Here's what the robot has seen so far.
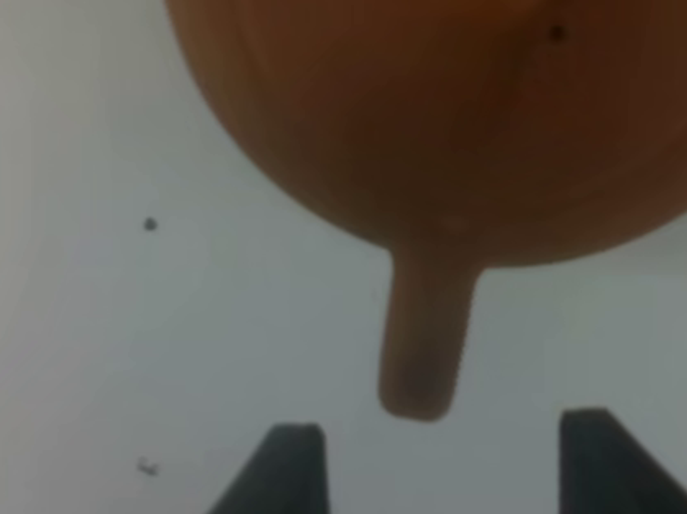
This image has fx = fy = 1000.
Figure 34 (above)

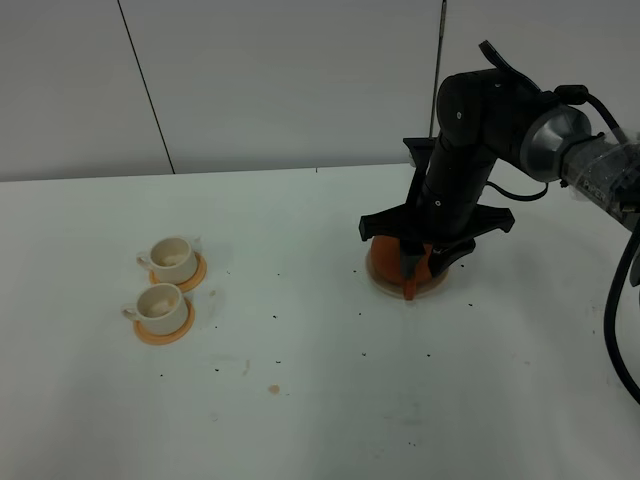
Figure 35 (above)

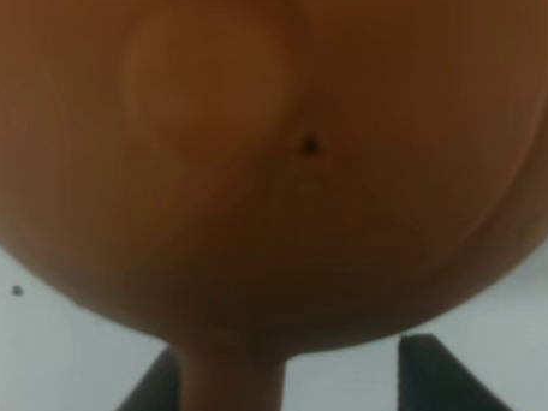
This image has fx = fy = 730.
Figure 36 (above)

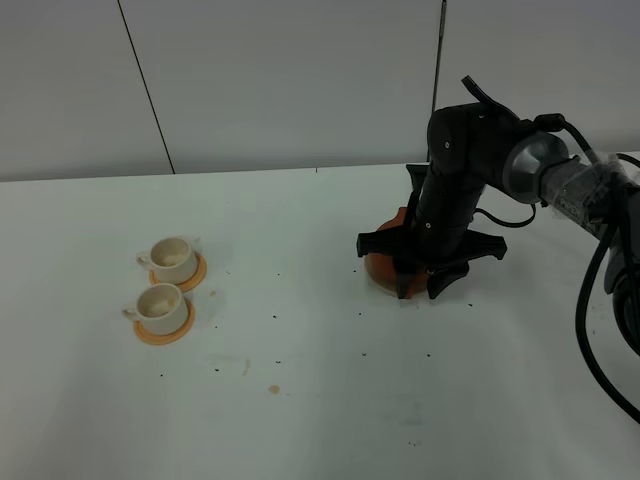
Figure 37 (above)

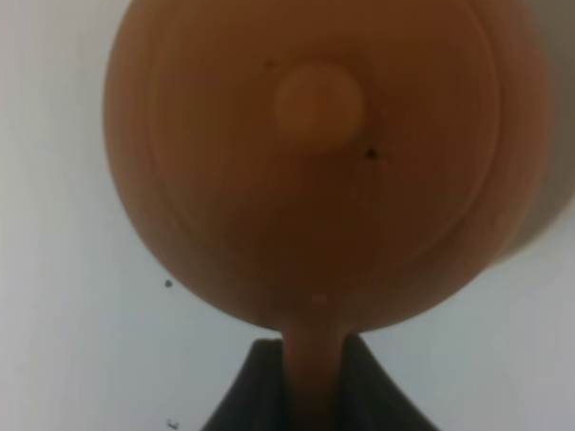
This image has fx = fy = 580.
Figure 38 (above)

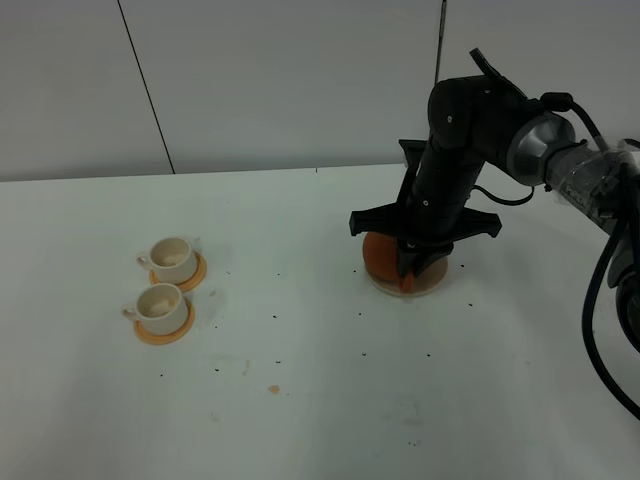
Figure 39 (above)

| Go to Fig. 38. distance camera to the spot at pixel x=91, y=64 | 6.9 inches |
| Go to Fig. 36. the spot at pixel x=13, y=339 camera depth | 6.5 inches |
